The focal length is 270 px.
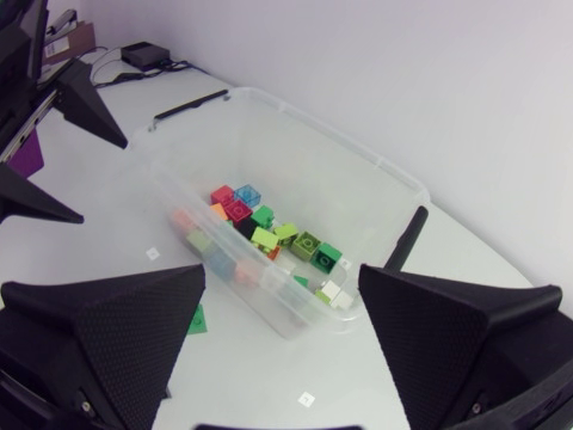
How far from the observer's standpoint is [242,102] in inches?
13.62

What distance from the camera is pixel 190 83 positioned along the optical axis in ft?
2.344

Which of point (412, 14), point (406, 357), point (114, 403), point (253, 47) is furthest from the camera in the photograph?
point (253, 47)

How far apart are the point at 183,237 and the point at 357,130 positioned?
0.430 meters

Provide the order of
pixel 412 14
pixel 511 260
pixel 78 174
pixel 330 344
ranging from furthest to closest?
pixel 511 260
pixel 78 174
pixel 412 14
pixel 330 344

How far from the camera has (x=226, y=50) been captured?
0.675 m

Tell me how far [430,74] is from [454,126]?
0.349 ft

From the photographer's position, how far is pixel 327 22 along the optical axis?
1.498 ft

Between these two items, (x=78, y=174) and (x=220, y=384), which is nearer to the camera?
(x=220, y=384)

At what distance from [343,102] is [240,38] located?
0.345 m

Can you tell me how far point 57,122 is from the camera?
52.0cm

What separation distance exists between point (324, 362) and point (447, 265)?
28.4 centimetres

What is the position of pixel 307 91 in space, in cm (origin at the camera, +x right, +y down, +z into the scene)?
(5.0, -29.2, 59.6)

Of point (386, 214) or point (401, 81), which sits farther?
point (401, 81)

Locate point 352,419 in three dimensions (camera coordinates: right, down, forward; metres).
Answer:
(0.079, 0.247, 0.251)

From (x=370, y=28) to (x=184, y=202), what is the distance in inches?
18.49

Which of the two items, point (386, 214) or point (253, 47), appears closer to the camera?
point (386, 214)

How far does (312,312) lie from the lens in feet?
0.554

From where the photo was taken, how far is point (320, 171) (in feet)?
1.099

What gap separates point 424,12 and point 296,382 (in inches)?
23.48

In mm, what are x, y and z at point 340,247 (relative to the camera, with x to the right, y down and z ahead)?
(76, 46, 375)

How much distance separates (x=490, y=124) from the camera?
0.370 metres

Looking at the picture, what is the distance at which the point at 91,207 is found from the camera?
0.381 m
